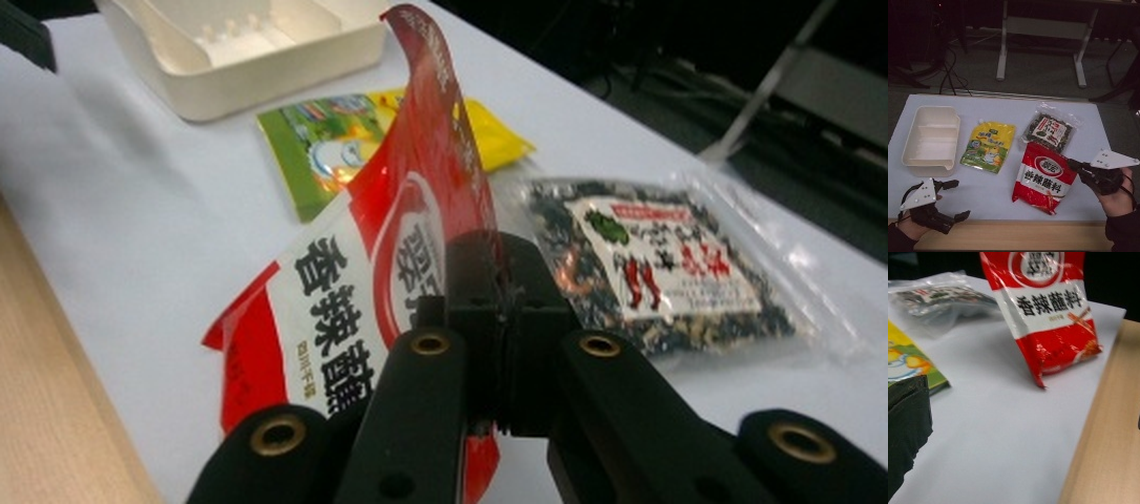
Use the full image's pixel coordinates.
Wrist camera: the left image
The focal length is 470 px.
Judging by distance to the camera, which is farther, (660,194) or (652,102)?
(652,102)

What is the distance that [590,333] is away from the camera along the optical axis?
0.075 meters

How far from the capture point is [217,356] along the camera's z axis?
0.858ft

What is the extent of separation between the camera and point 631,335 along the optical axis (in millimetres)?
272

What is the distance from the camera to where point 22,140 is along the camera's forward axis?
351 millimetres

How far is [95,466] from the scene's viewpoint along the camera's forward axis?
234 mm

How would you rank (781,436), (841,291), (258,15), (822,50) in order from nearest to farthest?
(781,436)
(841,291)
(258,15)
(822,50)

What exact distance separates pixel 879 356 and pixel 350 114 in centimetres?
42.9

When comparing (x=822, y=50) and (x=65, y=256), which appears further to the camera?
(x=822, y=50)

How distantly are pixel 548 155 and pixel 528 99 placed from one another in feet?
0.307

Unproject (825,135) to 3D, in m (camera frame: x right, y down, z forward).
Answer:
(1.432, -0.436, 1.746)

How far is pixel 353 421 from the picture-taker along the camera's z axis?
6.6 centimetres

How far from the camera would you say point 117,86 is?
408 mm

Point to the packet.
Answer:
(353, 283)

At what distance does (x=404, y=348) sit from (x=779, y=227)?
0.446 m

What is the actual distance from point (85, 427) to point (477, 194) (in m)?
0.264

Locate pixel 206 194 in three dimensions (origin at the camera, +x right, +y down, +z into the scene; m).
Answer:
(-0.175, -0.043, 0.341)

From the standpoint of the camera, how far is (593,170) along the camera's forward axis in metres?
0.421
